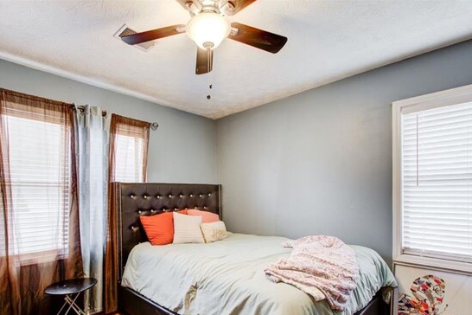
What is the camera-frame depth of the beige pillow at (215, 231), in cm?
296.5
